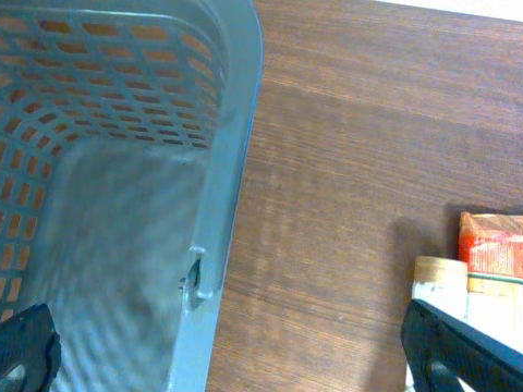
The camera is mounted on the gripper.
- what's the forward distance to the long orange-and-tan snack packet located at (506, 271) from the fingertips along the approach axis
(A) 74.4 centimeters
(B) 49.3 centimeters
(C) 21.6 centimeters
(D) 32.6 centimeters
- (C) 21.6 centimeters
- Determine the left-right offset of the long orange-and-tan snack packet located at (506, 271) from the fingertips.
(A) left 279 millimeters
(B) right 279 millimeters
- (B) right 279 millimeters
